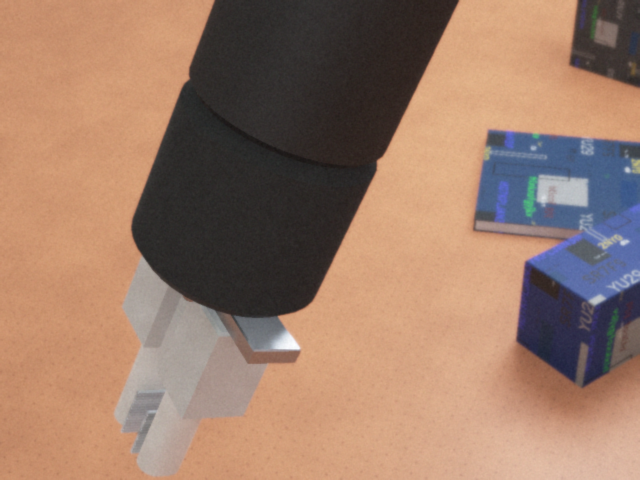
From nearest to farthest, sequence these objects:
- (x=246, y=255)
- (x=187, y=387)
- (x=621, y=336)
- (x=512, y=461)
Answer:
(x=246, y=255) < (x=187, y=387) < (x=512, y=461) < (x=621, y=336)

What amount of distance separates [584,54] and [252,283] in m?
0.900

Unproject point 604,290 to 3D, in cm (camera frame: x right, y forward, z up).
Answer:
(18.9, 76.4, -3.4)

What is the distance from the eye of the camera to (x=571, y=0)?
1.337 m

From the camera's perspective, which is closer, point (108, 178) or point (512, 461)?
point (512, 461)

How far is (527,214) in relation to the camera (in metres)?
0.950

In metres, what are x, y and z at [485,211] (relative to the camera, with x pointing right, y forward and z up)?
(0.137, 0.954, 0.024)

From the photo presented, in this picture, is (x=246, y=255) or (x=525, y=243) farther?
(x=525, y=243)

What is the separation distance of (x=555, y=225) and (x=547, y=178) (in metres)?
0.072

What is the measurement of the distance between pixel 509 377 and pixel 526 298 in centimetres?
5.6

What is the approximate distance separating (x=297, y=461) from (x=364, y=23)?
474mm

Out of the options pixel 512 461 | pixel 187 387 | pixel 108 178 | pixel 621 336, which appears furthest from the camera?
pixel 108 178

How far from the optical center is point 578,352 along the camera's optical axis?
2.563 feet

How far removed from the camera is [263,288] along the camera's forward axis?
35.5cm

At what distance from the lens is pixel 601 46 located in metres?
1.162

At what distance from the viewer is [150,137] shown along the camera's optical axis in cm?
108.5

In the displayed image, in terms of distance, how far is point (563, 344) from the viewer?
79.1cm

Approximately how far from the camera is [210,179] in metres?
0.339

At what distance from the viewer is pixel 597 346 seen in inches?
30.63

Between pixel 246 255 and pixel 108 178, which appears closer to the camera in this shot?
pixel 246 255

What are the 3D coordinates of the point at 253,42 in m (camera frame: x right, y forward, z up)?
(-0.019, 0.321, 0.055)

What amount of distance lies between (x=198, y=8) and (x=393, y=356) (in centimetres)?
64.5

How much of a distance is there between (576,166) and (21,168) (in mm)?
496
